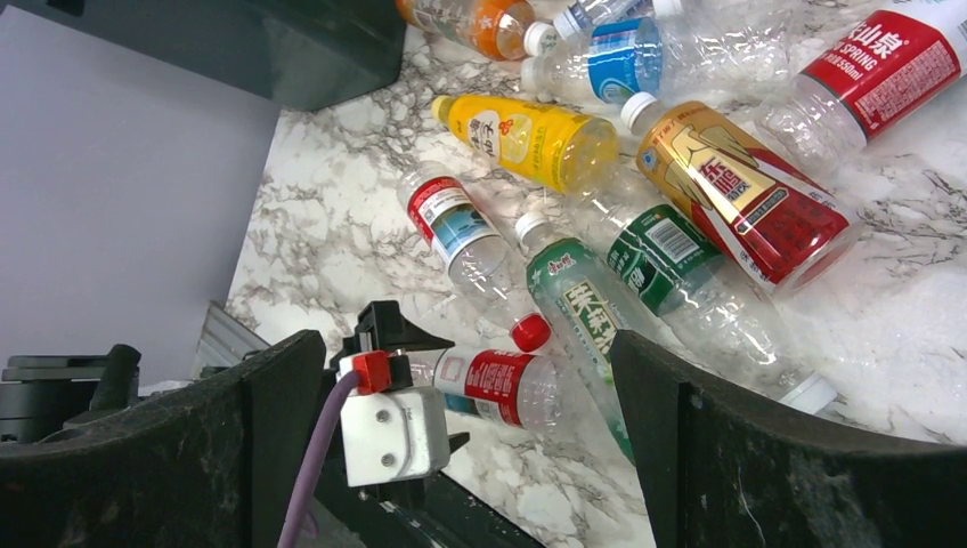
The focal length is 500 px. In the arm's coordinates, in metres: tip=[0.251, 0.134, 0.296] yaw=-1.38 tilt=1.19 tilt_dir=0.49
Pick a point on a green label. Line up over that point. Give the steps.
Green label: at (659, 248)
Spot straight below the gripper: (701, 363)
Gap right in the picture ≈ -0.005 m
Gap up in the picture ≈ 0.076 m
Picture right, in the arm's axes = (cos(yaw), sin(yaw)) = (cos(-1.38), sin(-1.38)) = (0.190, -0.982)
Picture up, in the arm's axes = (-sin(yaw), cos(yaw)) = (0.982, 0.190)
Move = gap right × picture right + gap up × picture up = -0.005 × (0.190, -0.982) + 0.076 × (0.982, 0.190) = (0.074, 0.019) m
New position = tip + move = (0.251, 0.134) + (0.074, 0.019) = (0.325, 0.153) m
Length of the move = √(0.074² + 0.019²) = 0.076 m
Lined up before the move (within 0.02 m)? 0.076 ≥ 0.02, so no
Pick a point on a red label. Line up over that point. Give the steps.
Red label: at (887, 67)
Spot straight below the gripper: (701, 363)
Gap right in the picture ≈ 0.133 m
Gap up in the picture ≈ 0.159 m
Picture right, in the arm's axes = (cos(yaw), sin(yaw)) = (cos(-1.38), sin(-1.38)) = (0.190, -0.982)
Picture up, in the arm's axes = (-sin(yaw), cos(yaw)) = (0.982, 0.190)
Move = gap right × picture right + gap up × picture up = 0.133 × (0.190, -0.982) + 0.159 × (0.982, 0.190) = (0.181, -0.100) m
New position = tip + move = (0.251, 0.134) + (0.181, -0.100) = (0.432, 0.034) m
Length of the move = √(0.181² + (-0.100)²) = 0.207 m
Lined up before the move (within 0.02 m)? 0.207 ≥ 0.02, so no
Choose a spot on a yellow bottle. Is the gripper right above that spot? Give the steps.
Yellow bottle: at (552, 143)
Spot straight below the gripper: (701, 363)
Gap right in the picture ≈ -0.078 m
Gap up in the picture ≈ 0.173 m
Picture right, in the arm's axes = (cos(yaw), sin(yaw)) = (cos(-1.38), sin(-1.38)) = (0.190, -0.982)
Picture up, in the arm's axes = (-sin(yaw), cos(yaw)) = (0.982, 0.190)
Move = gap right × picture right + gap up × picture up = -0.078 × (0.190, -0.982) + 0.173 × (0.982, 0.190) = (0.155, 0.109) m
New position = tip + move = (0.251, 0.134) + (0.155, 0.109) = (0.406, 0.243) m
Length of the move = √(0.155² + 0.109²) = 0.189 m
Lined up (within 0.02 m)? 0.189 ≥ 0.02, so no
